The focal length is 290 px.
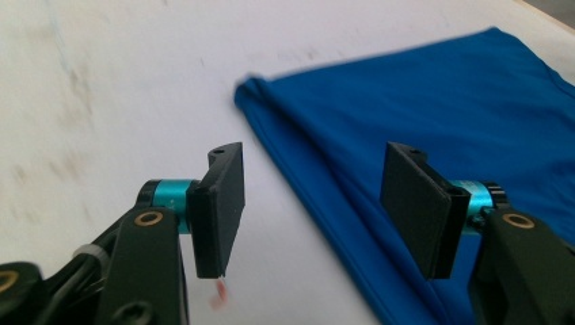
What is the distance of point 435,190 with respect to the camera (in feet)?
0.25

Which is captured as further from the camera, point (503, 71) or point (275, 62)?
point (503, 71)

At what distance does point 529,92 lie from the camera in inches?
11.37

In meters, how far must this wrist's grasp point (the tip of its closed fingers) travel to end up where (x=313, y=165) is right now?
0.07

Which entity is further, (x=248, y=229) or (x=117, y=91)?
(x=117, y=91)

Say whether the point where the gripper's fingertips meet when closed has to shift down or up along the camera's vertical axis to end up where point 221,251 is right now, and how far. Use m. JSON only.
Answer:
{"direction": "down", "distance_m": 0.018}

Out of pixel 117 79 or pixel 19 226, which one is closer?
pixel 19 226

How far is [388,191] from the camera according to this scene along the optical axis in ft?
0.35

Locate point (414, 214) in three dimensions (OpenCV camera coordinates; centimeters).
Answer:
(3.8, 1.6, 8.7)

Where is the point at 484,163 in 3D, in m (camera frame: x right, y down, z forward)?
(0.145, 0.001, 0.212)

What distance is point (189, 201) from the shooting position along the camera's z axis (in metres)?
0.07

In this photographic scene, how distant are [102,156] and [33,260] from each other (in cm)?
5.7

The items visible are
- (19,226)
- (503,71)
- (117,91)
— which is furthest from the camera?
(503,71)

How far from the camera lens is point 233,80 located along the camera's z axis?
21.8cm

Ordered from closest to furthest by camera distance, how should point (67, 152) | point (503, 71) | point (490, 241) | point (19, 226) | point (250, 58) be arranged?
point (490, 241) < point (19, 226) < point (67, 152) < point (250, 58) < point (503, 71)

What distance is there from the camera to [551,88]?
29.9 centimetres

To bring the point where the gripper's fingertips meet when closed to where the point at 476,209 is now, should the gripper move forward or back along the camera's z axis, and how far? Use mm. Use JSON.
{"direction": "back", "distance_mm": 35}

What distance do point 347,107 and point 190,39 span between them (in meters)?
0.14

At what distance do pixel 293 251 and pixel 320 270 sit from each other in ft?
0.05

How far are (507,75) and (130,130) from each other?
35.0 cm

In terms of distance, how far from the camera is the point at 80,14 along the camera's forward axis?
231mm

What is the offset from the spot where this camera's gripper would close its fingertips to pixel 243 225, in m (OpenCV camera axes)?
(-0.032, 0.026, 0.036)

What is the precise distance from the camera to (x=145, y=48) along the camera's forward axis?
0.22m

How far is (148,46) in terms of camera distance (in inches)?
8.76

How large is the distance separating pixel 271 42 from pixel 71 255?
216mm

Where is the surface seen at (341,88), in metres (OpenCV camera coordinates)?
(0.043, -0.057, 0.230)

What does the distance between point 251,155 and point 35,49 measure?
16.6cm
